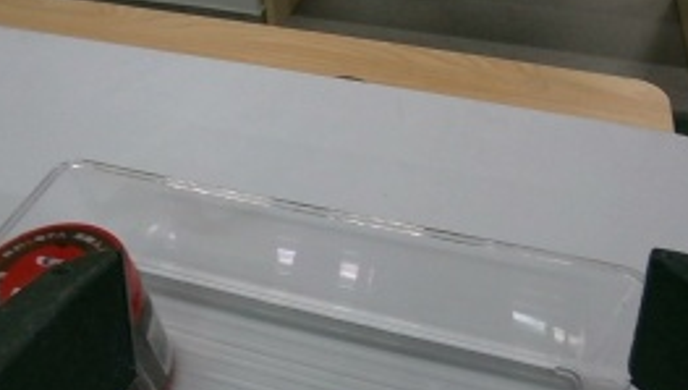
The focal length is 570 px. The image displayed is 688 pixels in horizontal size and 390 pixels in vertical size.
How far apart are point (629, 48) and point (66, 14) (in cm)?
146.6

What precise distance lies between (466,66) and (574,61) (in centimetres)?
117.6

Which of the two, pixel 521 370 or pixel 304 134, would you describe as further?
pixel 304 134

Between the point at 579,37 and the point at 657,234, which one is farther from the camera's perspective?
the point at 579,37

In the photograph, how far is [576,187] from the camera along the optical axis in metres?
0.357

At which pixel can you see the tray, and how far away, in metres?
(409,315), 0.290 metres

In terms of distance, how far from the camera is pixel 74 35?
0.520 metres

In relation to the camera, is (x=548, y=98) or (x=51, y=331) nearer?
(x=51, y=331)

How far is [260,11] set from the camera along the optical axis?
156.7 cm

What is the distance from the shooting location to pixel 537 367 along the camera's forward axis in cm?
26.9

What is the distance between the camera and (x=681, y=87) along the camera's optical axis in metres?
1.443

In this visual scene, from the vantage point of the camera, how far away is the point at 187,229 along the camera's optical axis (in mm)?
334

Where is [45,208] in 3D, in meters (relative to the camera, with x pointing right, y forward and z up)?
(-0.133, 0.251, -0.006)

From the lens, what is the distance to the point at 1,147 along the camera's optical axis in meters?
0.386

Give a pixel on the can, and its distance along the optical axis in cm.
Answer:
(11, 268), 21.3 cm

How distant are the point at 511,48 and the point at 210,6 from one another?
826mm

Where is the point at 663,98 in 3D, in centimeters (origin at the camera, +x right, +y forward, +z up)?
(25.0, 45.4, 7.5)

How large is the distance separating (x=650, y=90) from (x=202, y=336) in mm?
394

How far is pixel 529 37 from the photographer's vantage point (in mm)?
1602
